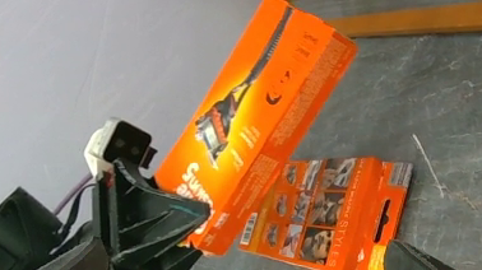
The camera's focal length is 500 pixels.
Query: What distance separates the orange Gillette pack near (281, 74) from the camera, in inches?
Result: 13.1 inches
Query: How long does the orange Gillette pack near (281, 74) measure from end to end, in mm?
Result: 150 millimeters
